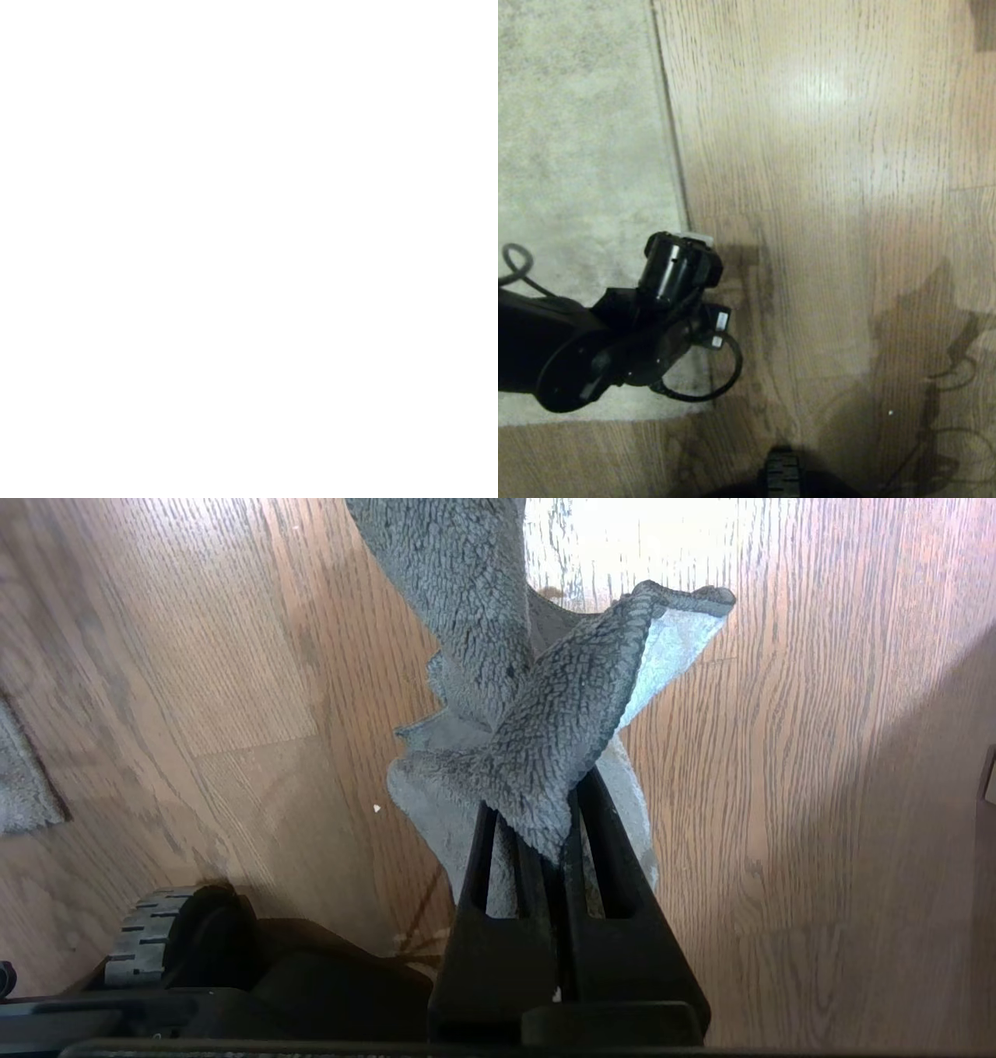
Report the depth value at the point at 137,797. Answer in centimeters. Leave out the unit. 49.0
Report the depth value at the point at 753,748. Answer in centimeters. Leave out the unit. 46.7
Report the depth value at the point at 227,661. Answer in centimeters. Leave out the unit. 43.8
Report the depth value at the point at 954,644. Answer in centimeters. Leave out the unit. 42.3
Report the depth value at the point at 666,533. Answer in centimeters. Leave out the unit. 39.8
Report the depth value at the point at 145,1019. Answer in centimeters. Leave out the unit. 34.9
The point at 336,814 is how far from the camera, in centimeters? Leave out the unit. 49.4
